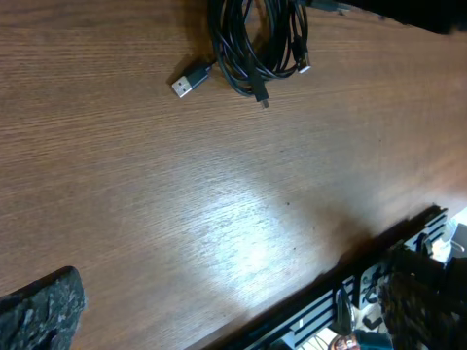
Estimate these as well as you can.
Question: teleop check: sideways distance from claw to the usb plug seen at (182,86)?
Answer: 4.4 cm to the left

Question: Compute the distance along the gripper's forward axis from the finger tips to the usb plug seen at (182,86).
Answer: around 18.4 cm

Question: In its own camera frame, must the tool tip rise or drop to point straight at the usb plug seen at (182,86)?
Answer: up

